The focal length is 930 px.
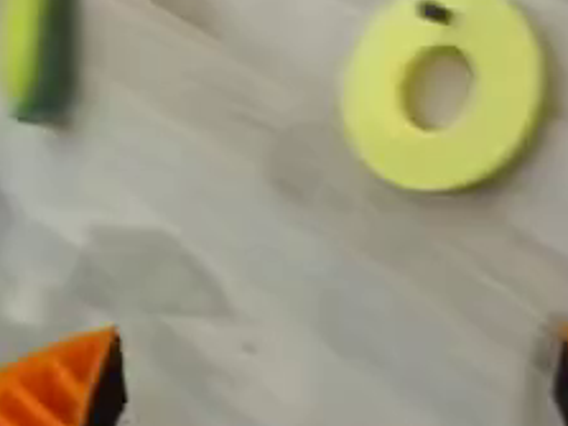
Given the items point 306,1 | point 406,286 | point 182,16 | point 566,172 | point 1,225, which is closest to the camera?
point 566,172

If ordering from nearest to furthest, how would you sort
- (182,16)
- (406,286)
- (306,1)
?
(406,286) < (306,1) < (182,16)

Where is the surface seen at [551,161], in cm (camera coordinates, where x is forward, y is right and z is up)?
(38.8, 11.1, 2.1)

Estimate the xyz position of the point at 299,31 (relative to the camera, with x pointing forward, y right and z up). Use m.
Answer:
(0.458, 0.008, 0.086)

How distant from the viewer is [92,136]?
52.2cm

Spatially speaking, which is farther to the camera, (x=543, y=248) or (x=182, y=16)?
(x=182, y=16)

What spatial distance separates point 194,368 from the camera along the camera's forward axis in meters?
0.475

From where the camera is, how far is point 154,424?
19.16 inches

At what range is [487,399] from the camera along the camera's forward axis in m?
0.395

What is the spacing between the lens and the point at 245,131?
0.470 meters

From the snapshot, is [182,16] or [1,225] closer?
[182,16]

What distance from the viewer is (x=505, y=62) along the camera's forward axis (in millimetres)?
386

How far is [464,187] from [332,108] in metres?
0.081

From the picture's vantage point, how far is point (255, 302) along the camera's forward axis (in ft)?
1.506

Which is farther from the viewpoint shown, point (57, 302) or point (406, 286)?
point (57, 302)

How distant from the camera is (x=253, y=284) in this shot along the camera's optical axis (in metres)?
0.461

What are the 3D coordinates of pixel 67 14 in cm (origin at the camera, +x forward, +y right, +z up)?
(53.5, -12.0, 11.0)

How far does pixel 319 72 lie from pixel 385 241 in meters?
0.088

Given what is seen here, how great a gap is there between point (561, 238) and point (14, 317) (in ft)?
1.049

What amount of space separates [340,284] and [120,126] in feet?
0.521

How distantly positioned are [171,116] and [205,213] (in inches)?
2.20

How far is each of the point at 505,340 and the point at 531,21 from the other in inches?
5.30

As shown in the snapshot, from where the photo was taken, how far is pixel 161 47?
0.502 m
